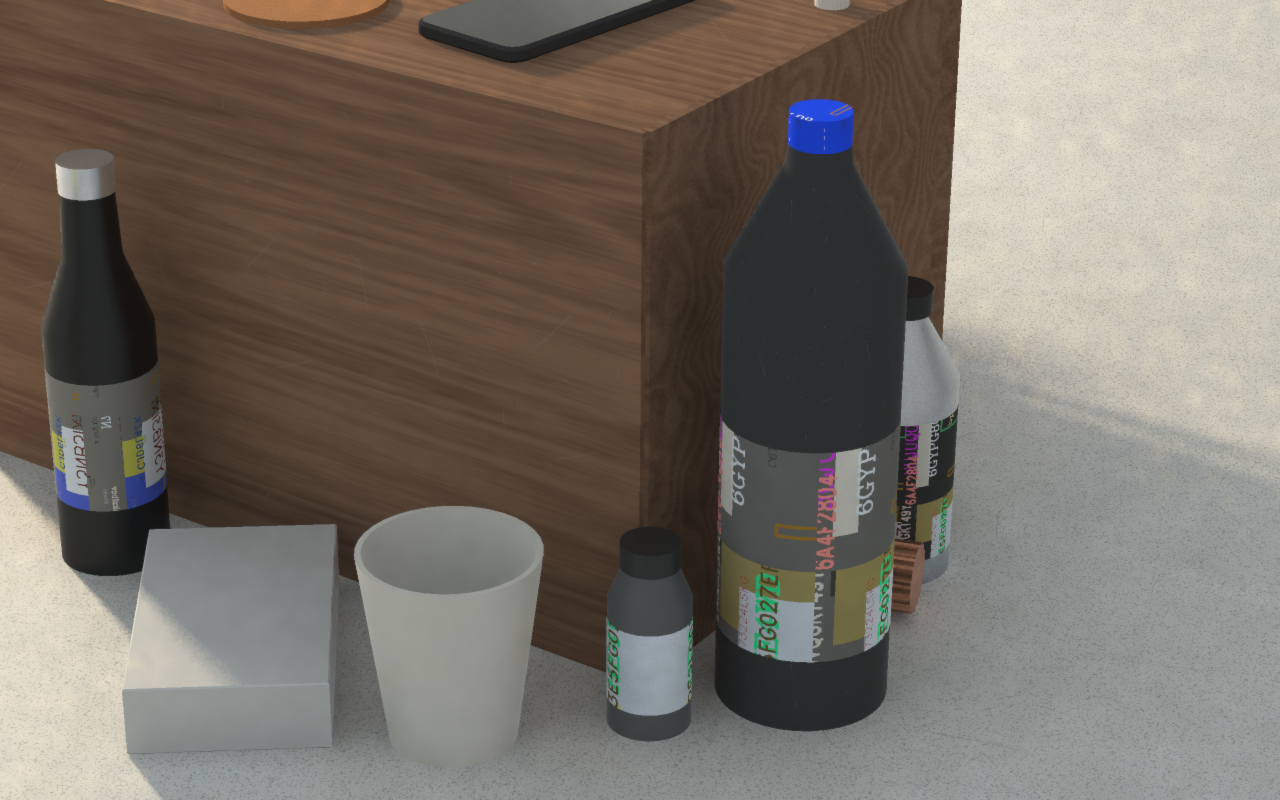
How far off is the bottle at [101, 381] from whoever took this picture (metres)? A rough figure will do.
1.5 m

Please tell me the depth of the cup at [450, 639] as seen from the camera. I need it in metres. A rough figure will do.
1.4 m

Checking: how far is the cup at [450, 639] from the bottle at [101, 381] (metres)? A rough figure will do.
0.3 m

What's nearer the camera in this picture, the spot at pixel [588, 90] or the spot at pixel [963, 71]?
the spot at pixel [588, 90]

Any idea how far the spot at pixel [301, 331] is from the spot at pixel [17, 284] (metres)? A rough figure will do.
0.2 m

